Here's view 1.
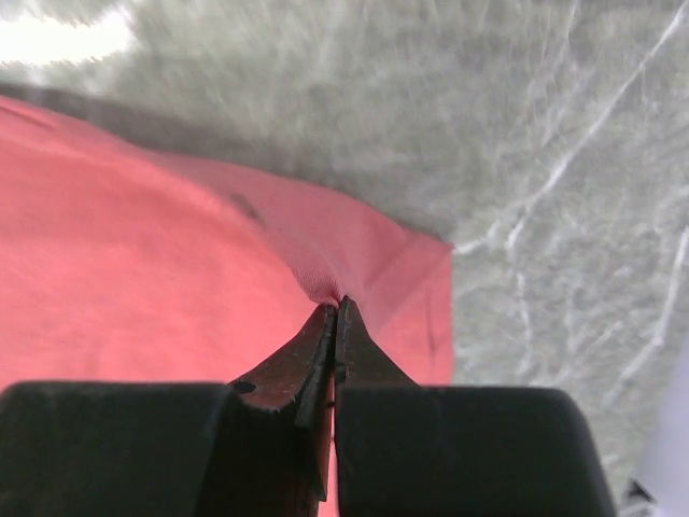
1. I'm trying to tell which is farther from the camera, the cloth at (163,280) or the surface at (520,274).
the surface at (520,274)
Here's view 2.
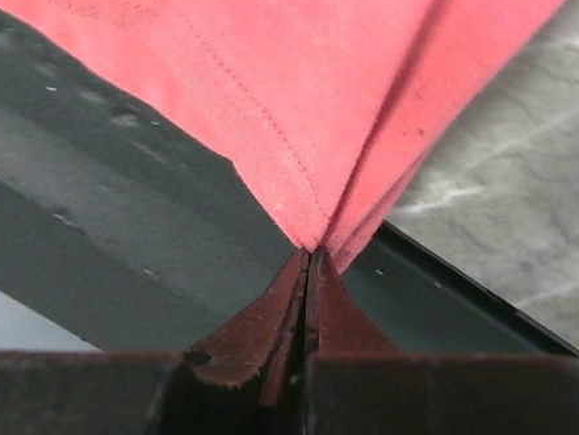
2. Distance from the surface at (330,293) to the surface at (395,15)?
6.8 cm
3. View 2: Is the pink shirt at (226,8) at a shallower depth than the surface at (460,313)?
yep
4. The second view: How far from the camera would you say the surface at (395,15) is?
12.0 cm
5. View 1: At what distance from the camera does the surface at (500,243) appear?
24.8 cm
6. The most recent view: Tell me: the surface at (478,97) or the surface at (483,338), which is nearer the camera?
the surface at (478,97)
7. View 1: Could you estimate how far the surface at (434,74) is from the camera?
19.7 cm
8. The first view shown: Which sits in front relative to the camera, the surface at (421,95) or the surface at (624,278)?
the surface at (421,95)
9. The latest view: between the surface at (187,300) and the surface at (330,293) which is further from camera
the surface at (187,300)
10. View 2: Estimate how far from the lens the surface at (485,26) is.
11.9 cm
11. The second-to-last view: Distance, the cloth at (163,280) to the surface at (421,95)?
15.1 cm
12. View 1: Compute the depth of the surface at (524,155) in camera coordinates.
22.8 cm
